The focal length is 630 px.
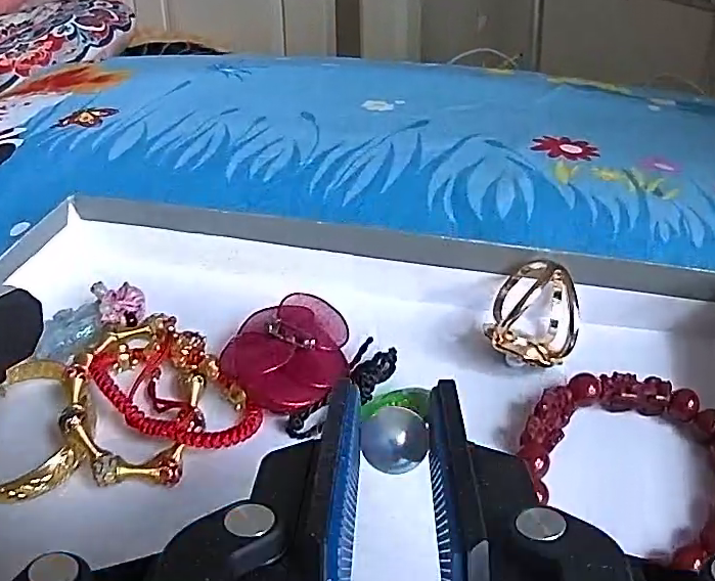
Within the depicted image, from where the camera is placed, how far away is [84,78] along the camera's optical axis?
0.474 metres

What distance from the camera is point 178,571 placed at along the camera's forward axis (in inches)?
2.62

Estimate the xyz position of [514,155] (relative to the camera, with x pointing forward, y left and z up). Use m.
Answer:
(0.345, -0.089, 0.076)

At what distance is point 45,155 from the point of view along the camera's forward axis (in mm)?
372

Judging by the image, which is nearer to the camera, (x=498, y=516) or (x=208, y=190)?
(x=498, y=516)

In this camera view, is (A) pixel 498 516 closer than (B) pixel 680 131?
Yes

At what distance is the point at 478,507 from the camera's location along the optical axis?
80mm

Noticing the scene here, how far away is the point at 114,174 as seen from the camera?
35.1 centimetres

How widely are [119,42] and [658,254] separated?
722 millimetres

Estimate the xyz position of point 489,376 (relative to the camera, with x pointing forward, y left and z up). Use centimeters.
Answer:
(21.5, -4.5, -3.0)

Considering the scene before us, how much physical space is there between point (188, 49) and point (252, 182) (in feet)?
2.009

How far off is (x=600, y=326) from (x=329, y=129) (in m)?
0.220

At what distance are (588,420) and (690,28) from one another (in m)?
0.651

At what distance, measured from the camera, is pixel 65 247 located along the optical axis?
0.267 meters

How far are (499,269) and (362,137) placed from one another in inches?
6.71

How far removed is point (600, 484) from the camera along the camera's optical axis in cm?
17.7

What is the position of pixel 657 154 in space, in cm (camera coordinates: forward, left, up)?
(34.8, -18.2, 8.1)

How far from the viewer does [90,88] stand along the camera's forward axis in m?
0.452

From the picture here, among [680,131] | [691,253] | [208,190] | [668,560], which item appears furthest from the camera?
[680,131]

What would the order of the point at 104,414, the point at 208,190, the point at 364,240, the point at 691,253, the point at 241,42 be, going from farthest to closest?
the point at 241,42, the point at 208,190, the point at 691,253, the point at 364,240, the point at 104,414

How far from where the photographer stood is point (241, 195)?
0.324 meters

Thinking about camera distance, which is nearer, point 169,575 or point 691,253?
point 169,575

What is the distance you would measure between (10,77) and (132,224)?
50.1 centimetres
